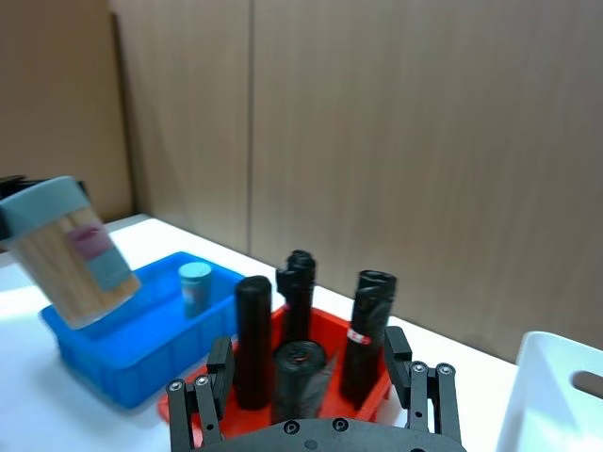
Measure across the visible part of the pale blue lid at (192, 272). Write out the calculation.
True span ≈ 4.6 cm
Edges: (179, 272), (210, 272)
Span in the image = 210 - 179 = 31 px
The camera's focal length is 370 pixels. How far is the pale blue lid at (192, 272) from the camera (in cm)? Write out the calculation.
Distance from the camera = focal length * true span / span in the image = 370 * 4.6 / 31 = 54.9 cm
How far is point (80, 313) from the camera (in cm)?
20.9
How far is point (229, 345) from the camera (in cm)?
15.2
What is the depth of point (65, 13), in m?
0.728
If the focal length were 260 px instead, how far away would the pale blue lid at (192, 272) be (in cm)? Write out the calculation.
Distance from the camera = focal length * true span / span in the image = 260 * 4.6 / 31 = 38.6 cm
